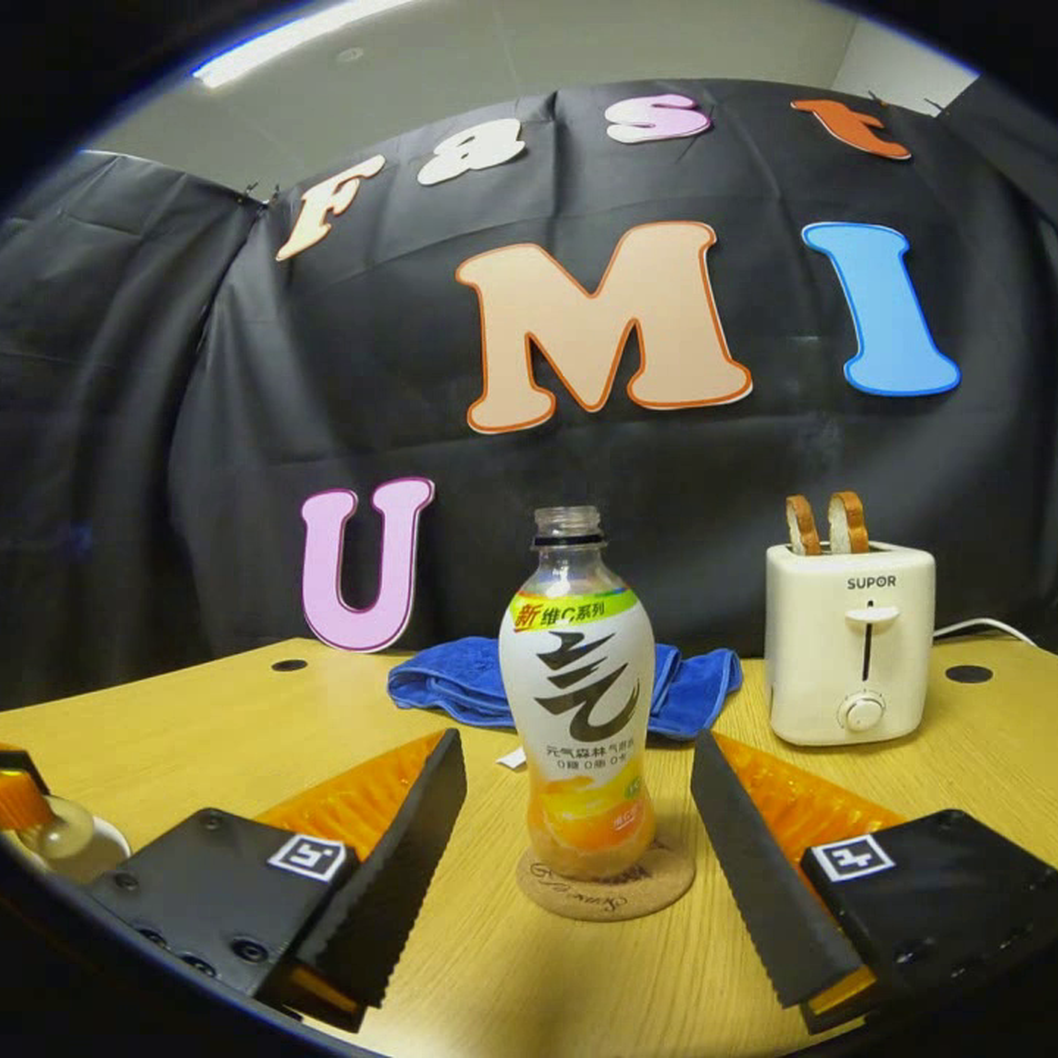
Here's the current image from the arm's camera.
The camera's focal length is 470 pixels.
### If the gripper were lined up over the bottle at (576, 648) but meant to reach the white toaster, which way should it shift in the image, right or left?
right

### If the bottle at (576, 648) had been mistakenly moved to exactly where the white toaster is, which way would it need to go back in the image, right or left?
left

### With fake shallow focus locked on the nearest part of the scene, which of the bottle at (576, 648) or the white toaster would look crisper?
the bottle

